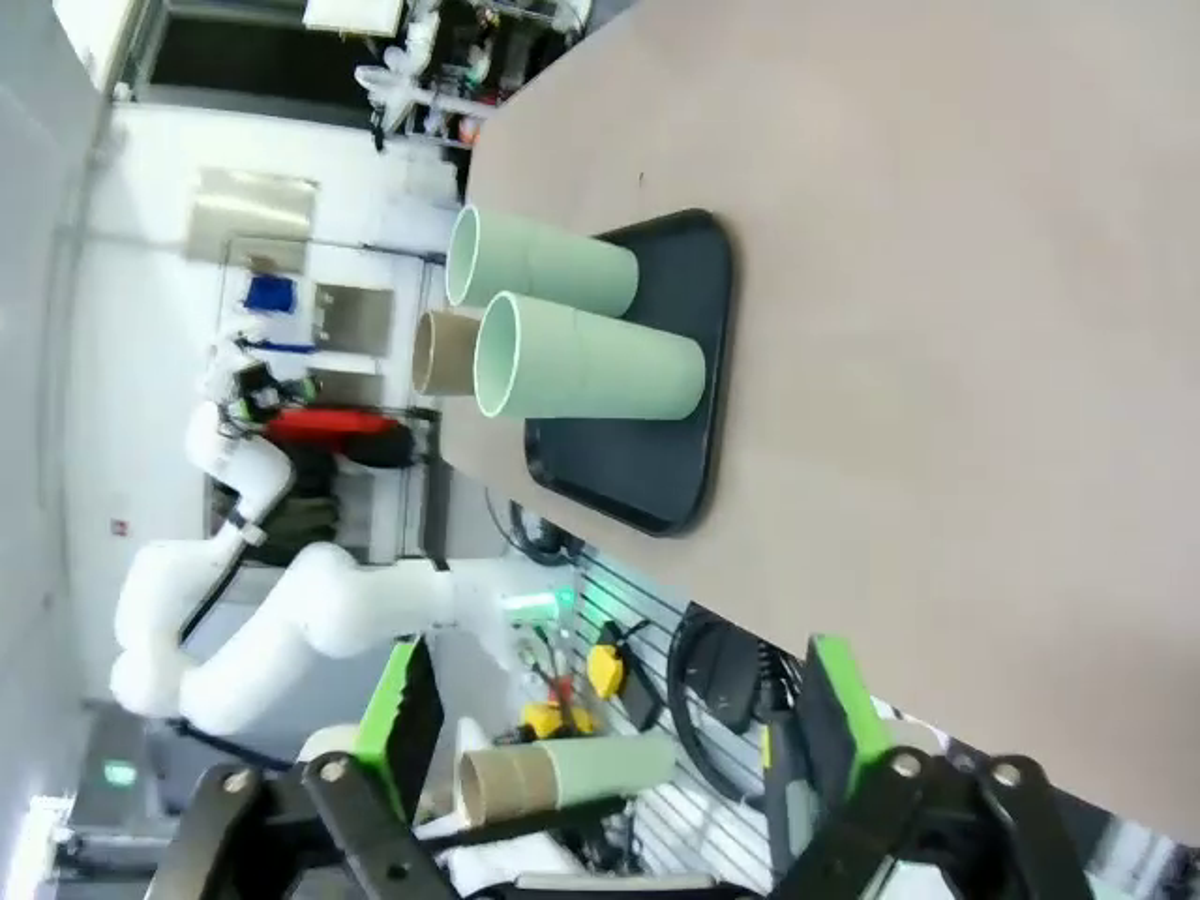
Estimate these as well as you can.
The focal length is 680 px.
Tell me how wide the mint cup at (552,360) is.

7.2 centimetres.

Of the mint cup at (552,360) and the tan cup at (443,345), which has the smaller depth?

The mint cup.

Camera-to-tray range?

58.1 centimetres.

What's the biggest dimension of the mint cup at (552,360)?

17.1 centimetres.

